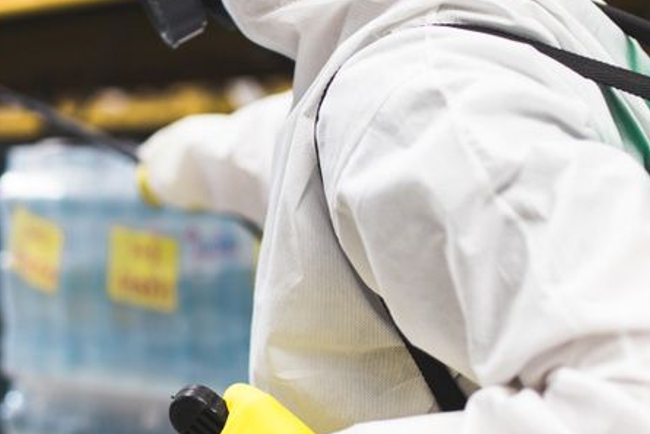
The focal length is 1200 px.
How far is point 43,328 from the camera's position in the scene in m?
2.28

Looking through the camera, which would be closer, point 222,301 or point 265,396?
point 265,396

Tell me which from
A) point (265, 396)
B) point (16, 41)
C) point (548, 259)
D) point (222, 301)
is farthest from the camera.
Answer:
point (16, 41)

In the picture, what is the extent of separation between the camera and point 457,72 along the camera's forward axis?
3.26 feet

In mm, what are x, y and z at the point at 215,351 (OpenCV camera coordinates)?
(-190, 232, 2085)

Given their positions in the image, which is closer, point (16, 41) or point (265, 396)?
point (265, 396)

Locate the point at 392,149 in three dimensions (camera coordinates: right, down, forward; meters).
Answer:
(0.05, -0.06, 1.00)

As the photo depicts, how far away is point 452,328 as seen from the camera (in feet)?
3.37

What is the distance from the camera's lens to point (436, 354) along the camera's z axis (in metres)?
1.07

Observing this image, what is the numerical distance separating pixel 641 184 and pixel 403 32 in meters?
0.25

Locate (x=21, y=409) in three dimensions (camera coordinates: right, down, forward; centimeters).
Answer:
(-60, 38, 233)

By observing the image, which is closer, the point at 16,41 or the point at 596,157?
the point at 596,157

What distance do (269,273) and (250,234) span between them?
810mm

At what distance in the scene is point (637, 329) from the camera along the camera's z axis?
0.87 m

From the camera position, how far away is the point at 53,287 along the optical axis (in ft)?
7.34

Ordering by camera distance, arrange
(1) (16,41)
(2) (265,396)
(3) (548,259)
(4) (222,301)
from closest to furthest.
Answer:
1. (3) (548,259)
2. (2) (265,396)
3. (4) (222,301)
4. (1) (16,41)

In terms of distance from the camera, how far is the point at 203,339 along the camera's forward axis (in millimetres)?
2088

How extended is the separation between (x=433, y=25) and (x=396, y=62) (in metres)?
0.06

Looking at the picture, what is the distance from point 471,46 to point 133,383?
1.29m

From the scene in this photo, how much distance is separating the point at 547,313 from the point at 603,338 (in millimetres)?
42

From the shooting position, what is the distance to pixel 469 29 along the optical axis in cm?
106

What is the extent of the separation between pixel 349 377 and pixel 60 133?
245 cm

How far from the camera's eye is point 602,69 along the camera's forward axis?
1073mm
